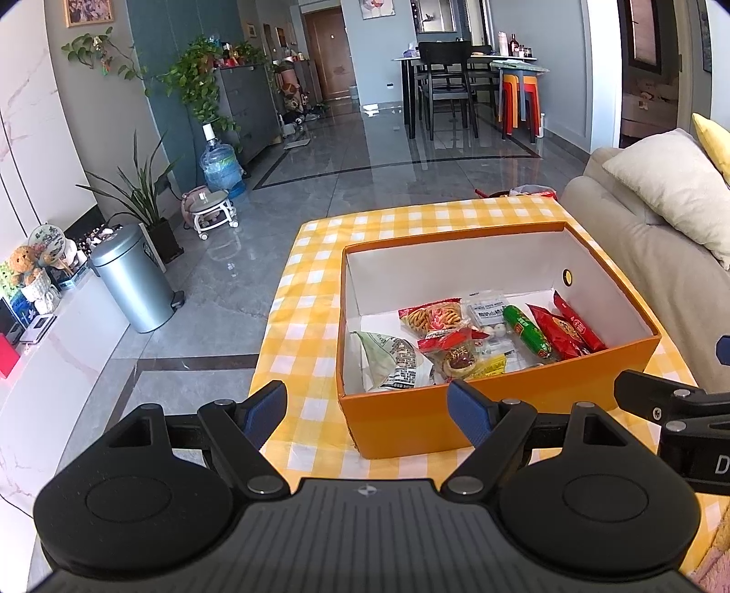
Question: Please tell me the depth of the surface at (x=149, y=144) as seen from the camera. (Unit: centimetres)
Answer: 169.0

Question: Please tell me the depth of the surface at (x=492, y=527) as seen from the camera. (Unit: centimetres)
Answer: 4.7

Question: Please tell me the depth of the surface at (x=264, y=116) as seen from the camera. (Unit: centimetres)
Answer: 293.2

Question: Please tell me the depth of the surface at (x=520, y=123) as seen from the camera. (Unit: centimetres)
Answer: 250.9

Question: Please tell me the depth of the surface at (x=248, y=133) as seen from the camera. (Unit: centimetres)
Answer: 255.6

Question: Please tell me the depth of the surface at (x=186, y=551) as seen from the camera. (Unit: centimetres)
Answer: 3.8

